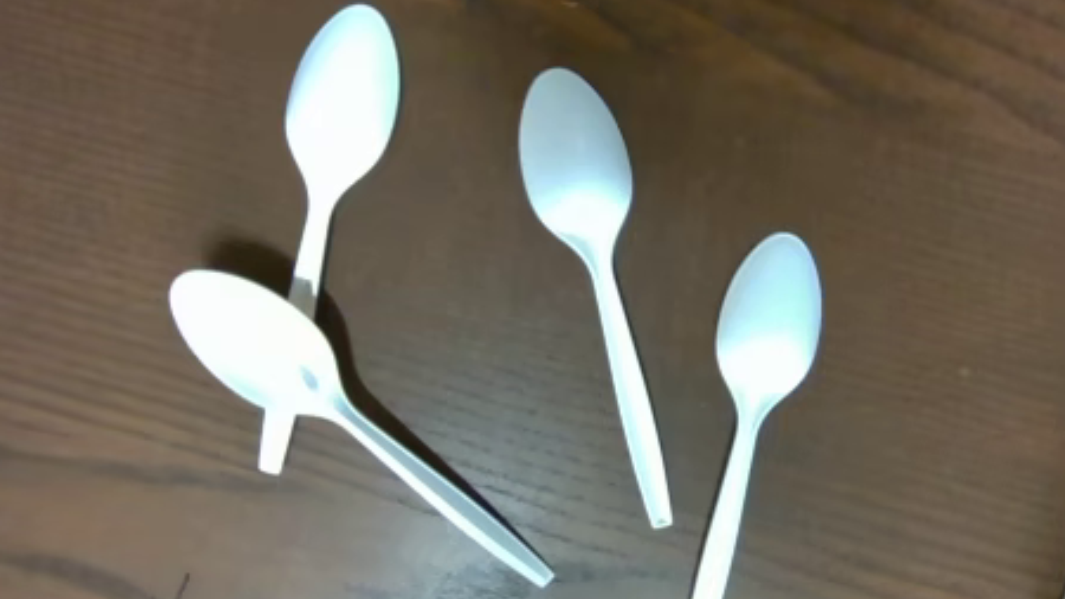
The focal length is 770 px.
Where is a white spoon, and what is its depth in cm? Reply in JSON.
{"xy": [576, 162], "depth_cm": 26.6}
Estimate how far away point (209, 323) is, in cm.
25.7
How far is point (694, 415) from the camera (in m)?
0.286
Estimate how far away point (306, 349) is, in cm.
26.5
